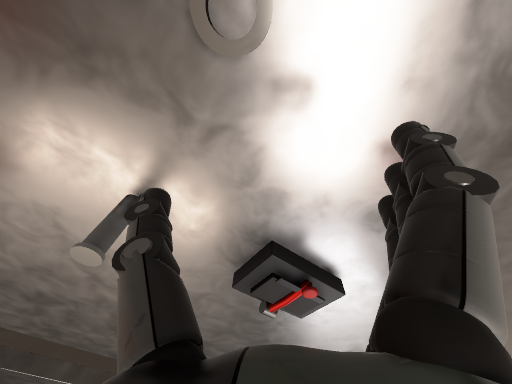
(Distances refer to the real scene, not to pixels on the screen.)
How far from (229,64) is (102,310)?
22.88 inches

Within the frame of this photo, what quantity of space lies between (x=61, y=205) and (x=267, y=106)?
33.1 cm

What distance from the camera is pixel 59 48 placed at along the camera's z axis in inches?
8.07

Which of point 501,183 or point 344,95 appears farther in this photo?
point 501,183

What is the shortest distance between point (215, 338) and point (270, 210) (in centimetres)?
43.8

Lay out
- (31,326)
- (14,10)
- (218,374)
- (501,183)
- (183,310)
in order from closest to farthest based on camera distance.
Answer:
1. (218,374)
2. (183,310)
3. (14,10)
4. (501,183)
5. (31,326)

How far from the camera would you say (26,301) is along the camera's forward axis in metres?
0.481

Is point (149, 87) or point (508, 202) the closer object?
point (149, 87)

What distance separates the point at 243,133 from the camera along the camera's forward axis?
243 mm

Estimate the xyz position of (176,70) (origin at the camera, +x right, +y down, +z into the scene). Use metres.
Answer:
(-0.078, -0.119, 0.211)

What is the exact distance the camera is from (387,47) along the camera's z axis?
0.634 feet

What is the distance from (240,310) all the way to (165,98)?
0.429 m

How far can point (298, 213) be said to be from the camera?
305 mm

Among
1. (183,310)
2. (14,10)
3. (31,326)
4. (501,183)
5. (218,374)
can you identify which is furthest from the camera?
(31,326)

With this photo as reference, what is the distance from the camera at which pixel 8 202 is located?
31.8 centimetres

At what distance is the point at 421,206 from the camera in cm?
6.0

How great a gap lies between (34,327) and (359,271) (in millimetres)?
802

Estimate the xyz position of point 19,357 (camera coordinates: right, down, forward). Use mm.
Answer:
(-874, 612, 794)

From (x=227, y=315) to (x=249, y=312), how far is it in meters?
0.052

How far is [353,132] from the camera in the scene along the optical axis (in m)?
0.237

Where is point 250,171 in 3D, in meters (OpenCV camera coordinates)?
(-0.007, -0.026, 0.270)

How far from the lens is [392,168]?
121 millimetres

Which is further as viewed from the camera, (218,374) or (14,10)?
(14,10)
